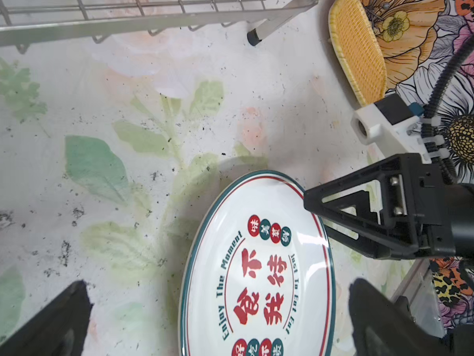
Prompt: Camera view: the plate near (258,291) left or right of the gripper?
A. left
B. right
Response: B.

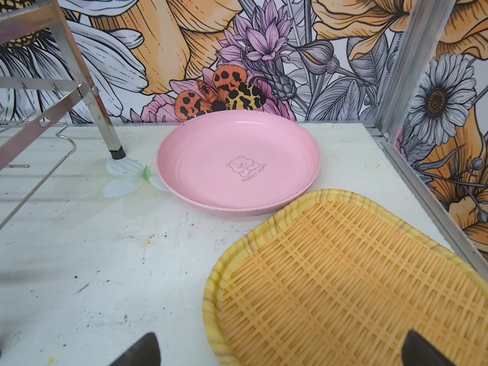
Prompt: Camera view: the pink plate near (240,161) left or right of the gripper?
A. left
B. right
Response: A.

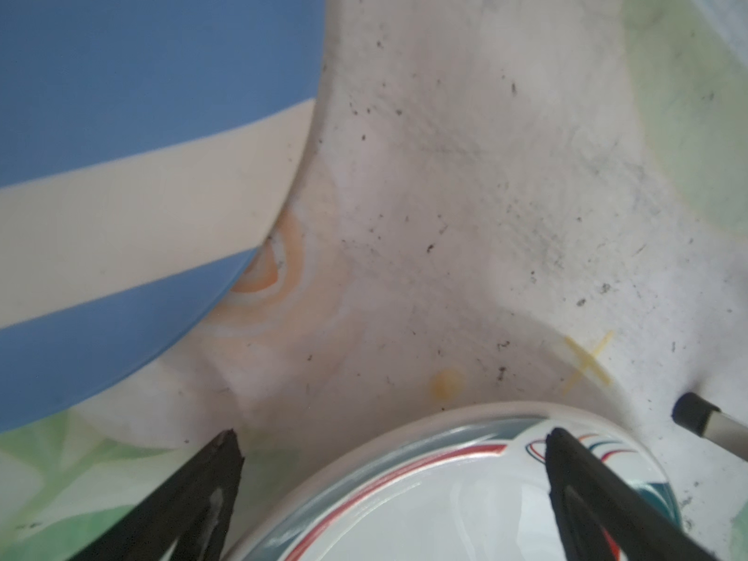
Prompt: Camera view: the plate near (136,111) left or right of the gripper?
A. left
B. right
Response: A.

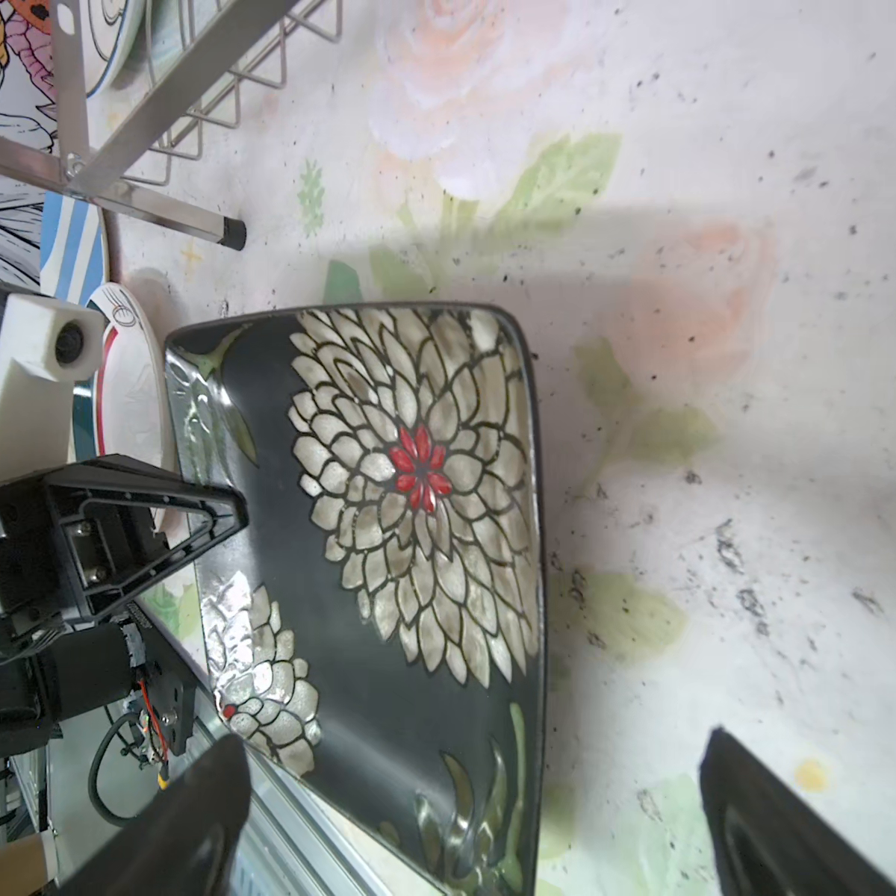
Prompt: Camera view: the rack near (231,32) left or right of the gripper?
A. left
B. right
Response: A.

